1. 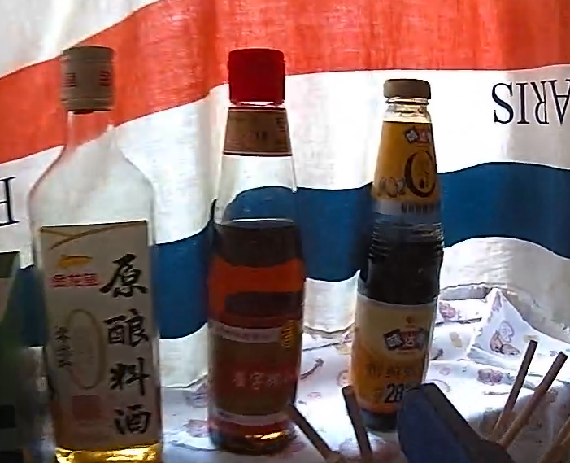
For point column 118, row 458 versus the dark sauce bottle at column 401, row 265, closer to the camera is point column 118, row 458.
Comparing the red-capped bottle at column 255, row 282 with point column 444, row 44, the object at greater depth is point column 444, row 44.
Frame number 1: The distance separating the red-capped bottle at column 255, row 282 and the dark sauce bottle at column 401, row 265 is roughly ten centimetres.
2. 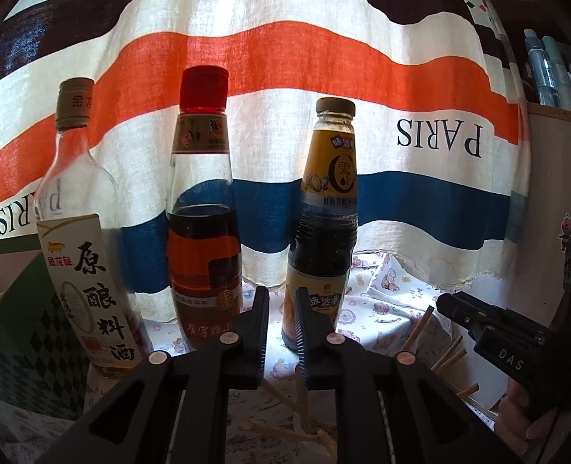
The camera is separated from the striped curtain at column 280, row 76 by fifteen centimetres.
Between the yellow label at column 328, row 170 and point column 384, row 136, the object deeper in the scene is point column 384, row 136.
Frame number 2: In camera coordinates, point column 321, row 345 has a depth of eight centimetres.
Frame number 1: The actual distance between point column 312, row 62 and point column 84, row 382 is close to twenty-four centimetres.
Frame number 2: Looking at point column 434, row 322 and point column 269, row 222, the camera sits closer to point column 269, row 222.
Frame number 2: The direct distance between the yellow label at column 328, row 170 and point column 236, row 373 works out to fifteen centimetres.
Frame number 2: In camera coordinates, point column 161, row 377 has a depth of five centimetres.
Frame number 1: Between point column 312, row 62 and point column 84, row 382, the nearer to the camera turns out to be point column 84, row 382.
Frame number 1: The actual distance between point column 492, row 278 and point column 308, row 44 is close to twenty-six centimetres.
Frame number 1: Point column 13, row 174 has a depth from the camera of thirty centimetres.
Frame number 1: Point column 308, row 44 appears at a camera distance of thirty-one centimetres.
